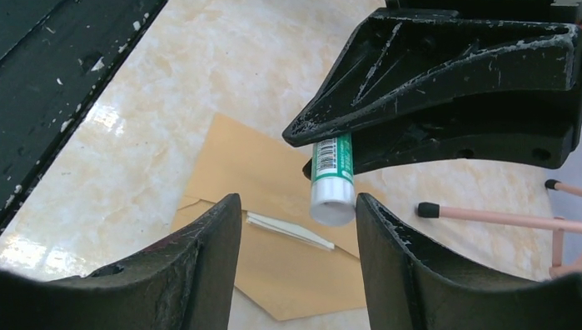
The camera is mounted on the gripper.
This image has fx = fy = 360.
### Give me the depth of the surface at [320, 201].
5.8 inches

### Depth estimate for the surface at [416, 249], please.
3.5 inches

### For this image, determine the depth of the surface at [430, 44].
6.4 inches

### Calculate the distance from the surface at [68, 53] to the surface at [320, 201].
11.0 inches

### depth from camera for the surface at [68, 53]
12.2 inches

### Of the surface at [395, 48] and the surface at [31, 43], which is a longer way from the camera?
The surface at [31, 43]

